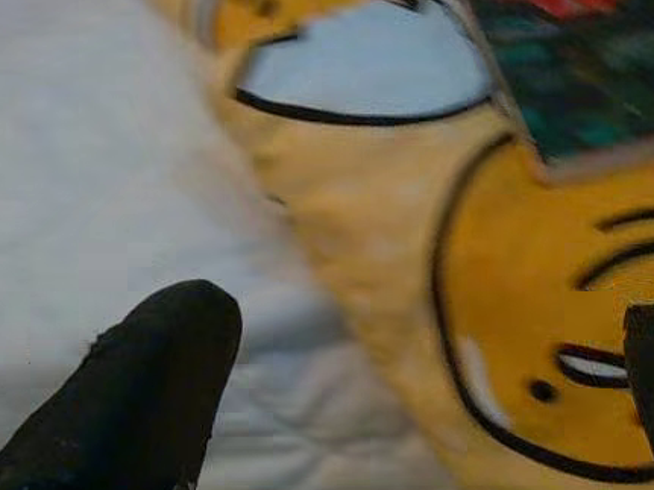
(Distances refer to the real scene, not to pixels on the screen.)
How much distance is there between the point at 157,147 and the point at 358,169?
0.14 metres

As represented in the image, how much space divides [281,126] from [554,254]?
12.3 cm

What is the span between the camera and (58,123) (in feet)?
1.25

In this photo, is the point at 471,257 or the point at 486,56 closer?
the point at 471,257

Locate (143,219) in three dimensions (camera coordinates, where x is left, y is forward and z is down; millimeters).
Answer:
(92, 322, -12)

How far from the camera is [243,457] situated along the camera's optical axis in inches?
11.51

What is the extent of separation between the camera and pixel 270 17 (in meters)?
0.32

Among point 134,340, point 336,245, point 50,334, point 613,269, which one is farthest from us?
point 50,334

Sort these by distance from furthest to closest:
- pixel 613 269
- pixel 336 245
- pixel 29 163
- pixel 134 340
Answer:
pixel 29 163, pixel 336 245, pixel 613 269, pixel 134 340

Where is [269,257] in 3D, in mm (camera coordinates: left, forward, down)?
(26, 291, 6)

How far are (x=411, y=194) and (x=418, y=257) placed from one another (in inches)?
0.96

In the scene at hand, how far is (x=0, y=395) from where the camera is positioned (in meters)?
0.32

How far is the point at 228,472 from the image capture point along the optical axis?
11.62 inches

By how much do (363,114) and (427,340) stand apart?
0.10 m

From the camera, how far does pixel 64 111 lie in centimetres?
38.7

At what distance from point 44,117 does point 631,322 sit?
37.2 centimetres

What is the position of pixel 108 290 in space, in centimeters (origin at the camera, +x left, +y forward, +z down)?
(10.5, 30.8, 2.3)

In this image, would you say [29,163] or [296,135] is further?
[29,163]

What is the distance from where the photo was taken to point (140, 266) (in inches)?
12.16

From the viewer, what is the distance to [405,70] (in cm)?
26.9

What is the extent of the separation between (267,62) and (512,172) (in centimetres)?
11.7

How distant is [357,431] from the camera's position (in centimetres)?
28.0

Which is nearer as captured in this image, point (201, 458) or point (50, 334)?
point (201, 458)
